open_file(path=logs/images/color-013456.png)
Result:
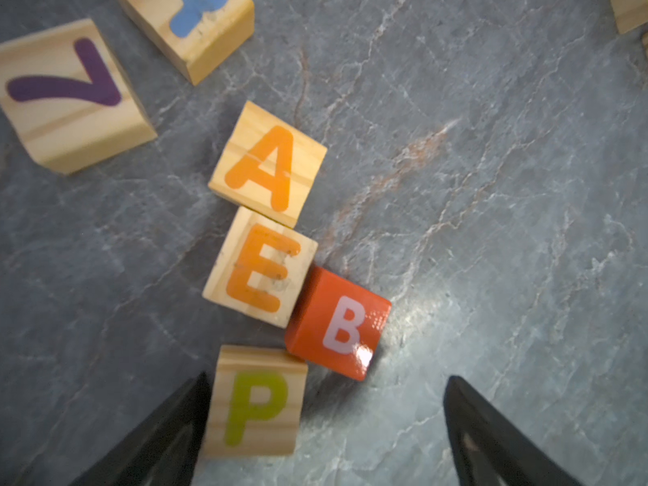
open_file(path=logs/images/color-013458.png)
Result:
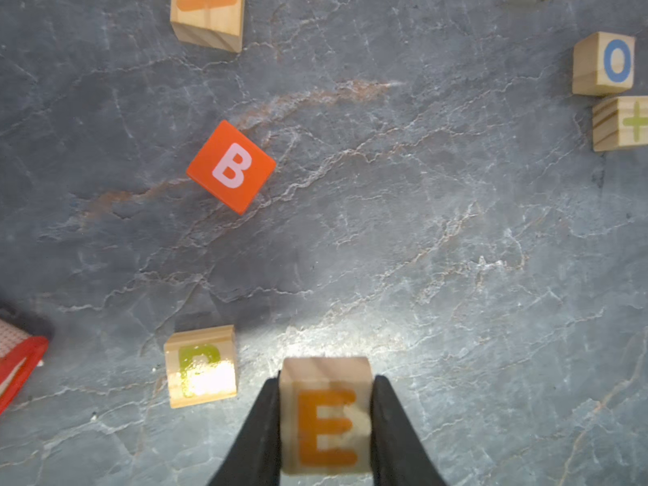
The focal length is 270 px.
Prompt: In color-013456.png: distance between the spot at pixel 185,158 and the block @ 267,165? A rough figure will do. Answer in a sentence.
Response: In the real scene, the spot at pixel 185,158 and the block @ 267,165 are separated by 0.03 m, point to point.

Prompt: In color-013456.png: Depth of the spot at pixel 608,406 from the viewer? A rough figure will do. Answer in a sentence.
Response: Measured from the camera, the spot at pixel 608,406 is 0.16 m away.

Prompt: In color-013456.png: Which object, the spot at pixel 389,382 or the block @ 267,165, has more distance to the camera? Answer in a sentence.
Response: Of the spot at pixel 389,382 and the block @ 267,165, the one farther from the camera is the spot at pixel 389,382.

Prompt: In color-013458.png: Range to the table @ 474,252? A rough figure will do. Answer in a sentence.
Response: The estimated depth of the table @ 474,252 from the camera is 0.17 m.

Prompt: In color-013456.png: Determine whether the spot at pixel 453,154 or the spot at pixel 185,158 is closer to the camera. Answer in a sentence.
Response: In the depth comparison of the spot at pixel 453,154 and the spot at pixel 185,158, the closer one is the spot at pixel 185,158.

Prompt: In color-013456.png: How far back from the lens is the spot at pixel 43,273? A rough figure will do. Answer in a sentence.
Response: The estimated depth of the spot at pixel 43,273 from the camera is 0.08 m.

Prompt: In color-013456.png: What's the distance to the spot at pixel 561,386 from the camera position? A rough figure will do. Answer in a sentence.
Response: The z-distance from the camera to the spot at pixel 561,386 is 0.15 m.

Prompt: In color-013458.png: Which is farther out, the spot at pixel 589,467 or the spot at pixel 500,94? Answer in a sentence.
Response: Seen from the camera, of the spot at pixel 589,467 and the spot at pixel 500,94 the further one is the spot at pixel 589,467.

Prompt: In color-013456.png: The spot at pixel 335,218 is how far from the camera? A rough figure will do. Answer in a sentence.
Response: The camera is separated from the spot at pixel 335,218 by 0.11 m.

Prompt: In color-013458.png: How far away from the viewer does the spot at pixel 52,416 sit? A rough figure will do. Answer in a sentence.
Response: The camera is separated from the spot at pixel 52,416 by 0.12 m.

